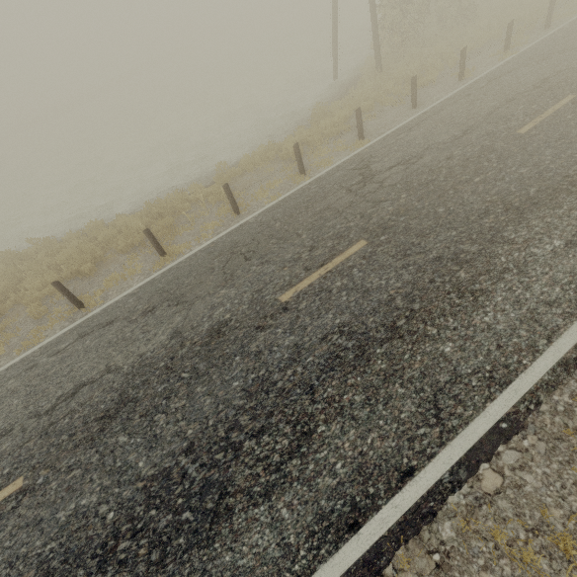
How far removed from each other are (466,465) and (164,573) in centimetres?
378

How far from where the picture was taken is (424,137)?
30.6 feet

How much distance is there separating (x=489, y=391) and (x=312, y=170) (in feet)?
27.4

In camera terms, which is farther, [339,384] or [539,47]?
[539,47]

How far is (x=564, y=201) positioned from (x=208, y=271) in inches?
291

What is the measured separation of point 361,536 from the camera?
3.50 meters

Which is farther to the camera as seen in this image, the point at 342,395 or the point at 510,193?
the point at 510,193

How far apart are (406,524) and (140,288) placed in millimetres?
7376

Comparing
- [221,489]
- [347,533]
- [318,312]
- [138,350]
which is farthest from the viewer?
[138,350]

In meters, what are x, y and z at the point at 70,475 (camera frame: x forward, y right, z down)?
(4.81, -3.39, 2.91)

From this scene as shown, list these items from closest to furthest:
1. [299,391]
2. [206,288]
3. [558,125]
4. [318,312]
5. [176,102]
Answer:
[299,391] → [318,312] → [206,288] → [558,125] → [176,102]

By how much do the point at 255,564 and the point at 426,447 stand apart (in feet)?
7.88

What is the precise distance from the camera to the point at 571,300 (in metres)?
4.74

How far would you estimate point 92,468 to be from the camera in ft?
15.7

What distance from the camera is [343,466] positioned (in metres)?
3.99

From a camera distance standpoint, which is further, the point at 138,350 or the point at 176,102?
the point at 176,102

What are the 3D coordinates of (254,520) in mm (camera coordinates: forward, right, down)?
(3825, -420, 2817)

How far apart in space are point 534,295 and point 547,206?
7.54 ft

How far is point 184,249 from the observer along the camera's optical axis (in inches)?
356

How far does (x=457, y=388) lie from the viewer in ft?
14.1

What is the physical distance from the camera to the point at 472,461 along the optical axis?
3.77 m

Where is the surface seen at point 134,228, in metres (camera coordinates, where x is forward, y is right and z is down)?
(10.25, -5.06, -1.96)

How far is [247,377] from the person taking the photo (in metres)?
5.19
